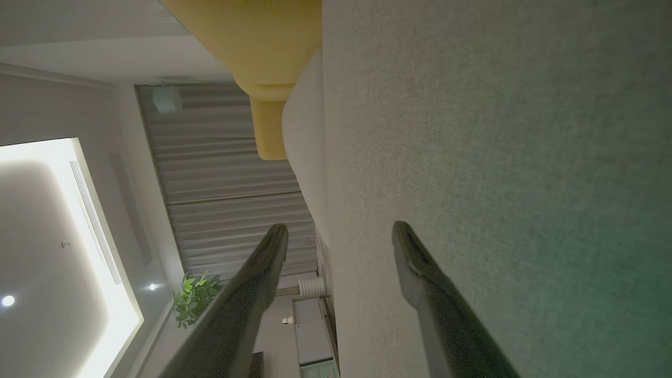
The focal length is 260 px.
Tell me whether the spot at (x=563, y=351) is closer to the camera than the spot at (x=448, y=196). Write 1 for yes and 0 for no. 1
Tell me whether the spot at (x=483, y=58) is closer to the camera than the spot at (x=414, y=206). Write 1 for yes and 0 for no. 1
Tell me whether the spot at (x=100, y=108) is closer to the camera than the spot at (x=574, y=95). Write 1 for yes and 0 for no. 0
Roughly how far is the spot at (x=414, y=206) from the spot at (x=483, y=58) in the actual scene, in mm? 80
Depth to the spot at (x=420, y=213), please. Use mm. 148
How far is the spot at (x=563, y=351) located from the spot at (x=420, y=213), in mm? 84
